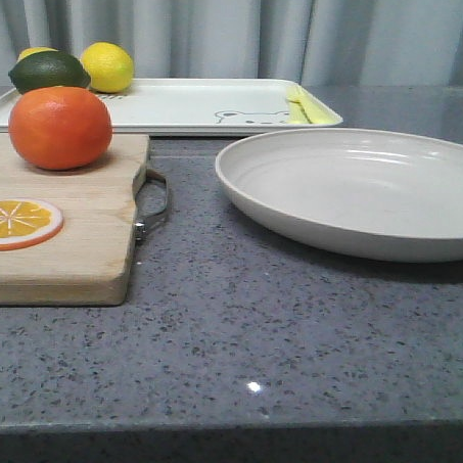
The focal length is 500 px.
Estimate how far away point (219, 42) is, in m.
0.743
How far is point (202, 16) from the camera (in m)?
0.753
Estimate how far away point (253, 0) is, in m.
0.711
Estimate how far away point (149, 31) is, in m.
0.723
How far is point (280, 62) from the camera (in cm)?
75.3
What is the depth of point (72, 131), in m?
0.333
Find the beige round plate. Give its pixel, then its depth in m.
(444, 190), 0.356 m
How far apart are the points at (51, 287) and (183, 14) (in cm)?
67.6
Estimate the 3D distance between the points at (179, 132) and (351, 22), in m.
0.436
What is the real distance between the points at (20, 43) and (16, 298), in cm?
67.0
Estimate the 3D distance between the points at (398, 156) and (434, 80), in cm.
46.0
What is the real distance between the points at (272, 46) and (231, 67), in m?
0.079
